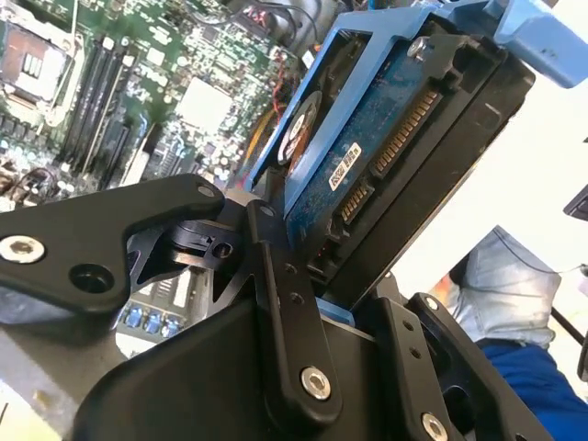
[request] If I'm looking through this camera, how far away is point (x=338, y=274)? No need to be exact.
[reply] 112 millimetres
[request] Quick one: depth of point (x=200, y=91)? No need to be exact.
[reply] 385 millimetres
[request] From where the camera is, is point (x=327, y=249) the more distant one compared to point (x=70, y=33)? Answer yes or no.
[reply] no
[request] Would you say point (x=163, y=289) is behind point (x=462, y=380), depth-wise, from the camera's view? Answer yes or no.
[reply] yes
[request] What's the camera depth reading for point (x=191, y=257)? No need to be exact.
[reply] 105 millimetres
